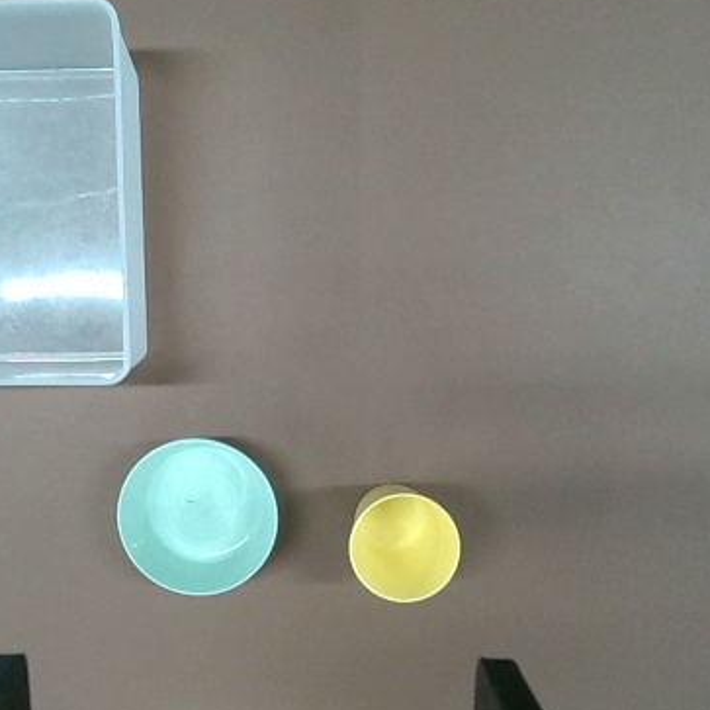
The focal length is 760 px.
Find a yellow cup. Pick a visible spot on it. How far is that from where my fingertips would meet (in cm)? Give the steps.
Where the fingertips would meet: at (252, 703), depth ≈ 16.4 cm
Yellow cup: at (403, 536), depth ≈ 59.7 cm
Forward = object depth − fingertip depth = 59.7 − 16.4 = 43.3 cm
Right of the fingertips ≈ 9.2 cm
Down from the fingertips ≈ 3.2 cm
Total distance = √(forward² + right² + down²) = √(43.3² + 9.2² + 3.2²) = 44.4 cm
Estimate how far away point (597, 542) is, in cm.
59.9
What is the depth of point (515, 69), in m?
0.55
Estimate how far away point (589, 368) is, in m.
0.58
